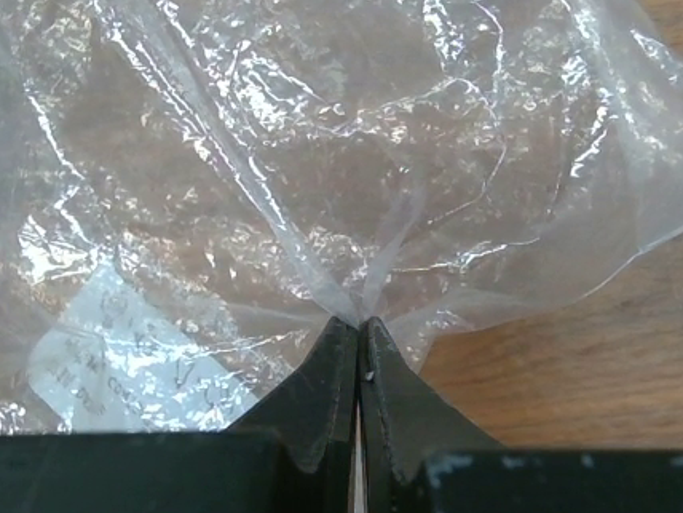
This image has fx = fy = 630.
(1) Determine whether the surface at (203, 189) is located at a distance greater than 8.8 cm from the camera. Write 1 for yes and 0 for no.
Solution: 1
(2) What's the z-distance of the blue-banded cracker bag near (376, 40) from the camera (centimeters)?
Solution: Not in view
